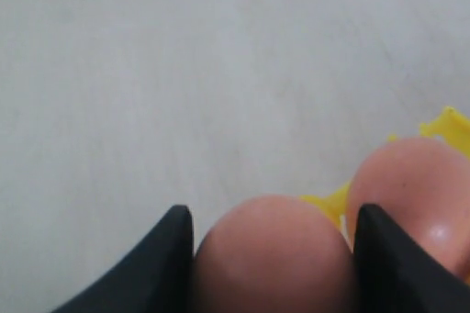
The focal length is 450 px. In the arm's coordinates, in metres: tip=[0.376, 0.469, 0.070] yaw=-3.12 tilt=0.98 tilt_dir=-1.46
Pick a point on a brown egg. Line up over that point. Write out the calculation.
Brown egg: pixel (272, 278)
Spot straight below the gripper: (275, 237)
Gap right in the image ≈ 0.003 m
Gap up in the image ≈ -0.017 m
Image right, in the arm's axes = (cos(yaw), sin(yaw)) = (cos(-3.12), sin(-3.12)) = (-1.000, -0.022)
Image up, in the arm's axes = (-sin(yaw), cos(yaw)) = (0.022, -1.000)
Move = gap right · image right + gap up · image up = 0.003 · (-1.000, -0.022) + (-0.017) · (0.022, -1.000) = (-0.003, 0.017) m
New position = tip + move = (0.376, 0.469) + (-0.003, 0.017) = (0.373, 0.486) m
Distance to move = √((-0.003)² + 0.017²) = 0.017 m
Lined up before moving (within 0.02 m)? 0.017 < 0.02, so yes
